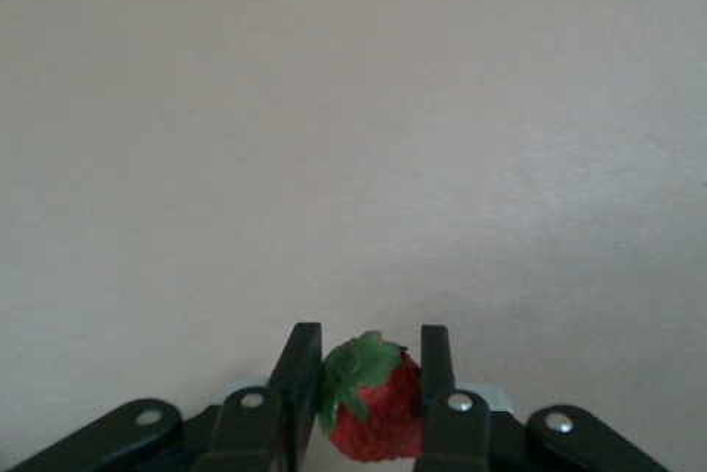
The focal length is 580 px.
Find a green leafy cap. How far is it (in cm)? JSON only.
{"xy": [366, 360], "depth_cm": 15.0}
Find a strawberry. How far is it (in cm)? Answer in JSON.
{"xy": [369, 407], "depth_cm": 14.2}
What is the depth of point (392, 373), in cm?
14.8
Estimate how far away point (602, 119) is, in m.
0.262
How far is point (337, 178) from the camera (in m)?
0.231
